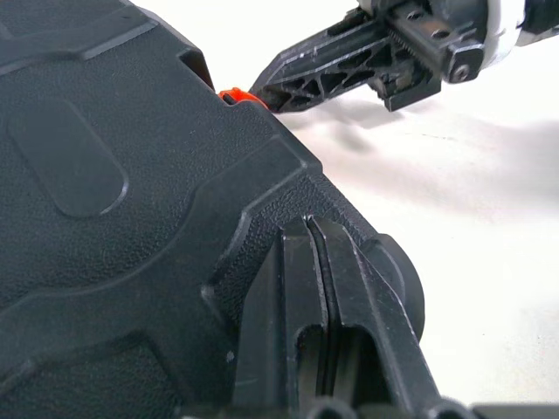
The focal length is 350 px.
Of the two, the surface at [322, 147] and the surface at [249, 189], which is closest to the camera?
the surface at [249, 189]
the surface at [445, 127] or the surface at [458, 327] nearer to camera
the surface at [458, 327]
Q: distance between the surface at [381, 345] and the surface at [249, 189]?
6.6cm
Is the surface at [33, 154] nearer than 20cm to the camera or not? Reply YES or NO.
YES
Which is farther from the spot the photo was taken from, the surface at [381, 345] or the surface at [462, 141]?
the surface at [462, 141]
